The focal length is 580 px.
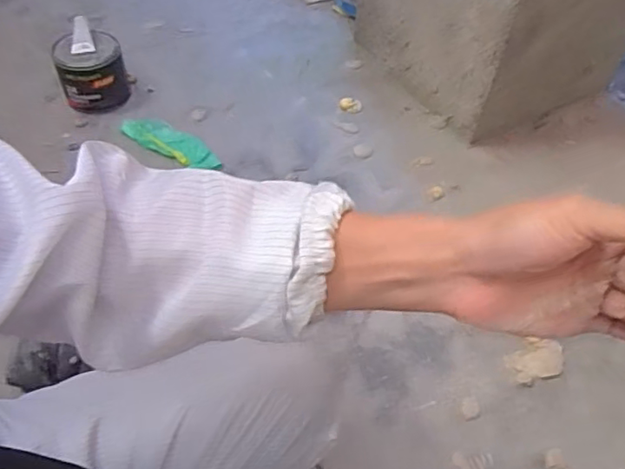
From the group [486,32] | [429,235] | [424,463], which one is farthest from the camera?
[486,32]

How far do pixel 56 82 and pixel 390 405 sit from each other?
109.8cm

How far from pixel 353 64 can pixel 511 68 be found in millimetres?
459

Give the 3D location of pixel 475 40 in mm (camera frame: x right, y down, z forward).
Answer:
(350, -417, 1238)

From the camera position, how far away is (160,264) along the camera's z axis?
35.6 cm

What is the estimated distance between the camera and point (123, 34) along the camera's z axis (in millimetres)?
1573

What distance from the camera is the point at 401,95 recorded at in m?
1.484

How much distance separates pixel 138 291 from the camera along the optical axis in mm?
365

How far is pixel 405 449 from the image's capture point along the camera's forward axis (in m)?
0.917

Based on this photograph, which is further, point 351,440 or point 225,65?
point 225,65

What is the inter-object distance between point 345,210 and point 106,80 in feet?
3.777

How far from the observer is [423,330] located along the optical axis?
41.47 inches

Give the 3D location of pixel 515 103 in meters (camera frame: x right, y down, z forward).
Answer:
(0.462, -0.298, 1.313)

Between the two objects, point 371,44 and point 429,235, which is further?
point 371,44

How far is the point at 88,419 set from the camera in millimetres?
569

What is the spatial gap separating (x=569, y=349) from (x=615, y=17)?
2.780ft

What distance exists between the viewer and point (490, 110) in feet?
4.331

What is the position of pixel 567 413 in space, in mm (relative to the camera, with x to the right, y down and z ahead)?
(423, 298, 958)

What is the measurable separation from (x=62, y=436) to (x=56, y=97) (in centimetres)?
107.0

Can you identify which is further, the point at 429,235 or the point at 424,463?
the point at 424,463

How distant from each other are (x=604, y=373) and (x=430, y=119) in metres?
0.721

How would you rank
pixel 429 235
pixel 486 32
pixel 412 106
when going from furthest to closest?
pixel 412 106
pixel 486 32
pixel 429 235

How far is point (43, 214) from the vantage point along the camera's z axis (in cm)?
32.3
